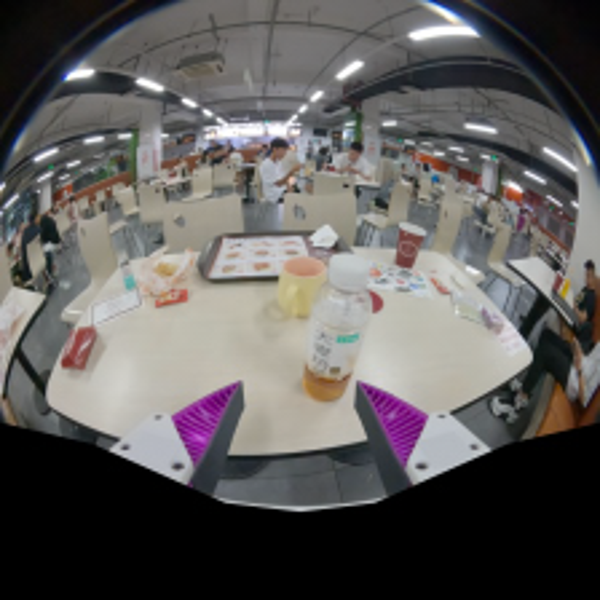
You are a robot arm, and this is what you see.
Is the camera closer to the surface at <113, 384> than to the surface at <421, 263>? Reply YES or NO. -> YES
What's the distance between the surface at <113, 384> and the surface at <287, 314>? [inches] A rough figure will do. Tell me briefly. -> Looks like 14 inches.
How far does the surface at <421, 231> lie from the point of view of this shot? [inches] A rough figure will do. Tell me briefly. -> Close to 24 inches.
Check if the surface at <312, 207> is closer to camera than the surface at <247, 403>. Reply YES or NO. -> NO
